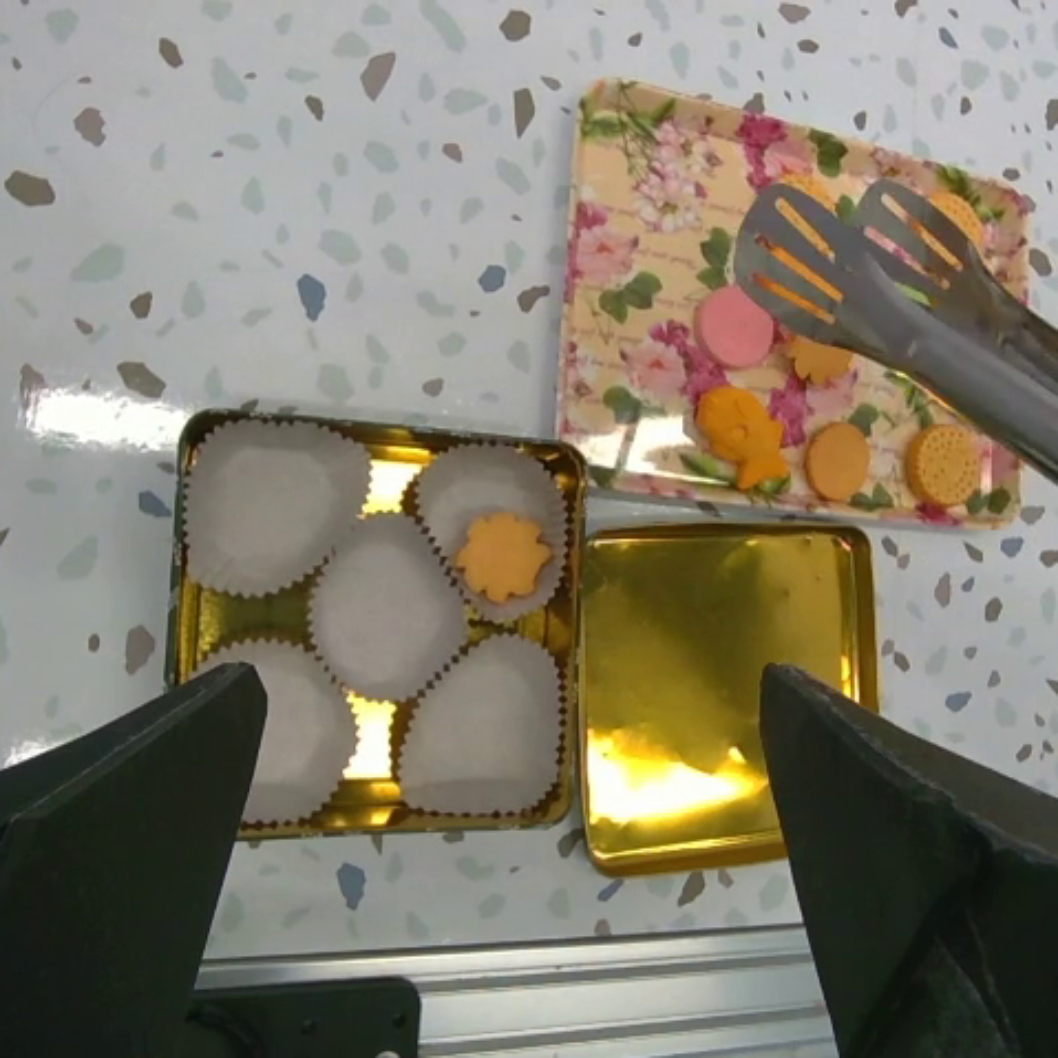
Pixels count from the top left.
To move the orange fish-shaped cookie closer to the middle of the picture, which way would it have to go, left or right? left
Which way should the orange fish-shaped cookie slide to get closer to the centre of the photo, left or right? left
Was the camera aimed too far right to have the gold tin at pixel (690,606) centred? no
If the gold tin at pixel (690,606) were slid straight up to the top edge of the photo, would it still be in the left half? no
